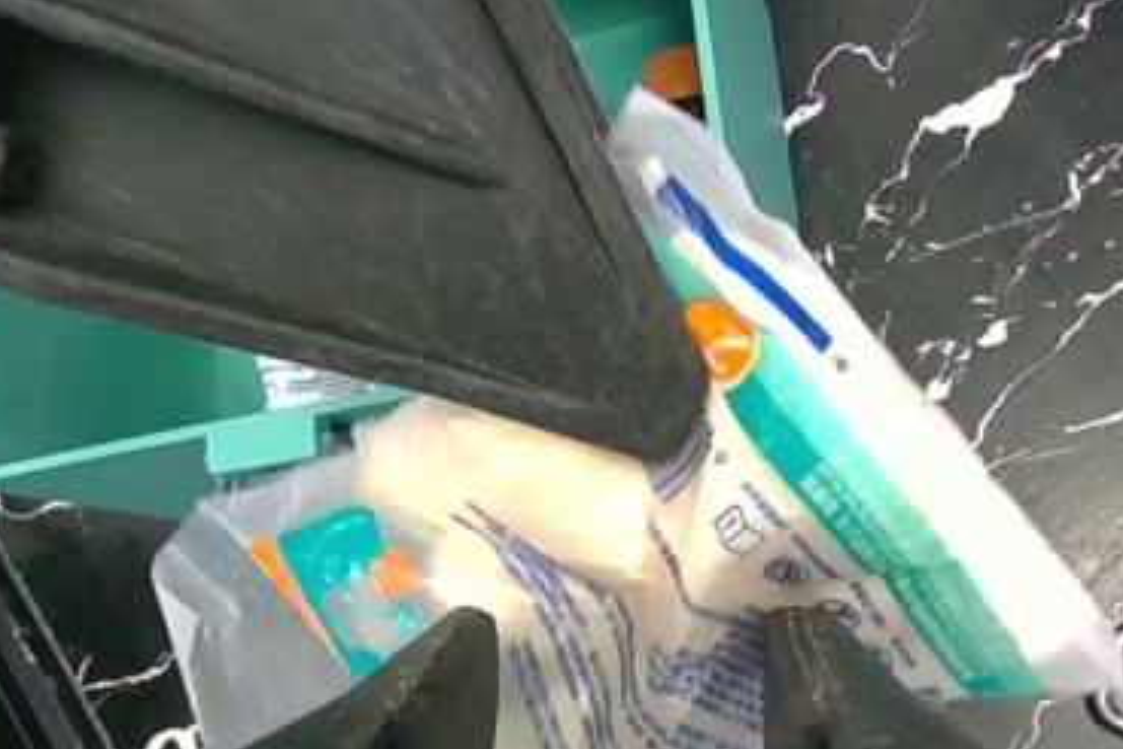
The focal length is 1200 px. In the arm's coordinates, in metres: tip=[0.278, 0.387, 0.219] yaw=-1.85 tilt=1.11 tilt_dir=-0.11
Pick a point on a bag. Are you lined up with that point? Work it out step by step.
Bag: pixel (719, 558)
Spot straight below the gripper: (627, 627)
Offset right in the picture: about 0.015 m
Offset up in the picture: about 0.007 m
Picture right, in the arm's axes = (cos(yaw), sin(yaw)) = (cos(-1.85), sin(-1.85)) = (-0.276, -0.961)
Picture up, in the arm's axes = (-sin(yaw), cos(yaw)) = (0.961, -0.276)
Move = offset right * picture right + offset up * picture up = 0.015 * (-0.276, -0.961) + 0.007 * (0.961, -0.276) = (0.003, -0.016) m
New position = tip + move = (0.278, 0.387) + (0.003, -0.016) = (0.281, 0.371) m
Distance to move = sqrt(0.003^2 + (-0.016)^2) = 0.016 m
Lined up (within 0.02 m)? 0.016 < 0.02, so yes
